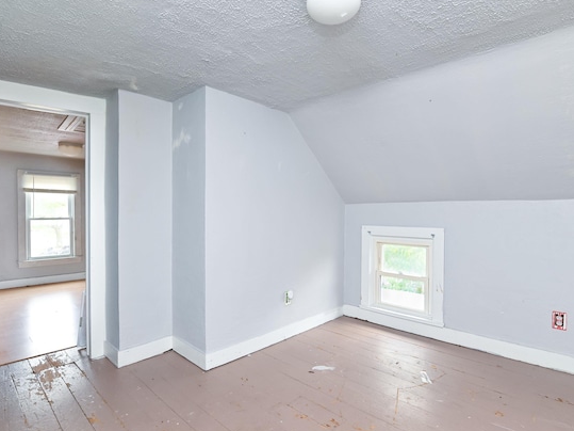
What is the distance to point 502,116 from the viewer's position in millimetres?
2162

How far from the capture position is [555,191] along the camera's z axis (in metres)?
2.39

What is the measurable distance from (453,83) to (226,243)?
6.68ft

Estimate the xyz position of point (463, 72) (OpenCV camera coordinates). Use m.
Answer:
(1.15, -0.93, 2.06)

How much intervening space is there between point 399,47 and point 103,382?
9.83ft

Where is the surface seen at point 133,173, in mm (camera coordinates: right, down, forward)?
(-1240, -343, 2771)

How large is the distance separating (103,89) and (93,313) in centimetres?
183

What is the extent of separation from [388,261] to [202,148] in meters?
2.25

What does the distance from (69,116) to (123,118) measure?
1213mm

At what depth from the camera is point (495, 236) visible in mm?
2738

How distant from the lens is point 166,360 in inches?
110

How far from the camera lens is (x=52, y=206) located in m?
5.92

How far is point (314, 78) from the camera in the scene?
2.38 meters

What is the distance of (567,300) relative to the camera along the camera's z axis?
2388 millimetres

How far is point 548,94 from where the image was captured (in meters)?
1.92

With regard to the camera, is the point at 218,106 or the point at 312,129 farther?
the point at 312,129

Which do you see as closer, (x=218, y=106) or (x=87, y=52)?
(x=87, y=52)

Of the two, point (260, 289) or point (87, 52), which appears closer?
point (87, 52)

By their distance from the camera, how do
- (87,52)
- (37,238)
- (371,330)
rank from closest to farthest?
(87,52), (371,330), (37,238)

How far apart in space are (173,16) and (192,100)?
3.48 feet

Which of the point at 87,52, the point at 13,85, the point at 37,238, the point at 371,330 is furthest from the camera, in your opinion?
the point at 37,238

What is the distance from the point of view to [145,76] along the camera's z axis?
2.42 metres

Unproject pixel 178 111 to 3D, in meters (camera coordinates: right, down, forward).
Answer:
(-0.92, -0.89, 2.89)
